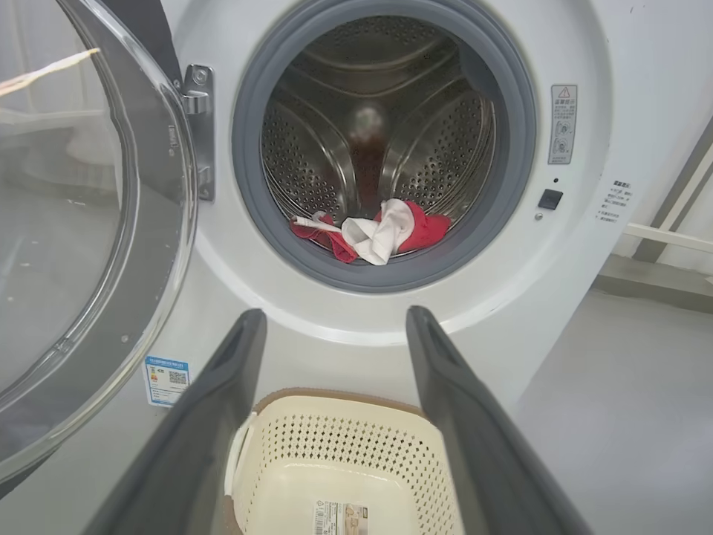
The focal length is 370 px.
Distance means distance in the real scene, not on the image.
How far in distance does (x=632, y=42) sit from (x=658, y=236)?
1211mm

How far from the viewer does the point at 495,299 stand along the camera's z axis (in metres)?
0.478

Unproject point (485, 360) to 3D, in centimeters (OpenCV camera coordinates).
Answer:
(18.1, 13.2, 52.0)

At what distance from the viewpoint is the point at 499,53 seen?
0.340m

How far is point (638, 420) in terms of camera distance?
799 millimetres

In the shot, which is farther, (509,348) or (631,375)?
(631,375)

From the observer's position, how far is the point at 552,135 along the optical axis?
385 millimetres

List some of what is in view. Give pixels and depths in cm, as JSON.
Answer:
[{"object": "drum", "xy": [379, 111], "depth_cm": 64.7}]

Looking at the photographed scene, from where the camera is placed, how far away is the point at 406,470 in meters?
0.562

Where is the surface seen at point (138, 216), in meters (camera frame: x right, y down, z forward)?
(-0.172, -0.040, 0.272)

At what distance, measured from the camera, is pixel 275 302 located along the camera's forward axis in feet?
1.587

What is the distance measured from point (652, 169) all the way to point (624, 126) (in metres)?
0.062

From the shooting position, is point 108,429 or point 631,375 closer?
point 108,429

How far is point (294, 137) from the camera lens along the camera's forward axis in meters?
0.675

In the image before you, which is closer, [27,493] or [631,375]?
[27,493]

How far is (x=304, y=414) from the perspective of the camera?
21.03 inches

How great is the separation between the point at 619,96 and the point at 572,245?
0.163 metres

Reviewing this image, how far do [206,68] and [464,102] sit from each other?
41.7cm
